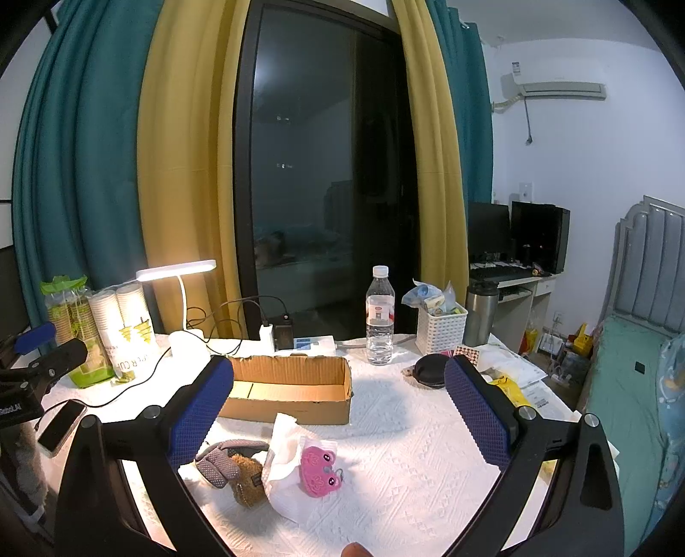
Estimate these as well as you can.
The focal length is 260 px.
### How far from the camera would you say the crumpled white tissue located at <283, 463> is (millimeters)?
276 millimeters

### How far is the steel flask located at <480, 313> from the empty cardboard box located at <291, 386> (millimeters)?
471 millimeters

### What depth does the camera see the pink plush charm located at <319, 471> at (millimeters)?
282 millimeters

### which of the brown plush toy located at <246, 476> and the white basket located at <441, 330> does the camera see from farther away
The white basket

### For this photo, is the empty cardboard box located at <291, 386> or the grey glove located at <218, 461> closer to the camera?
The grey glove

